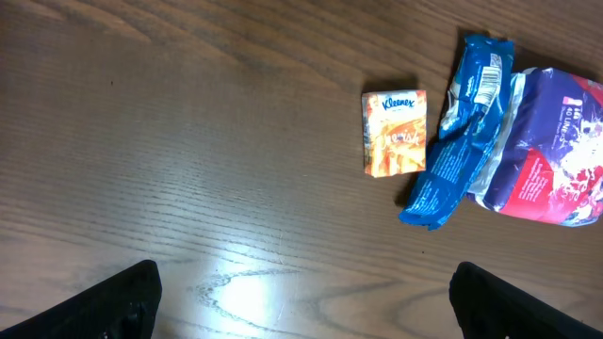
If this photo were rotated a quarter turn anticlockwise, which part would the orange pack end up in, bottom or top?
Top
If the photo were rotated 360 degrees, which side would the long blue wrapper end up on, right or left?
Right
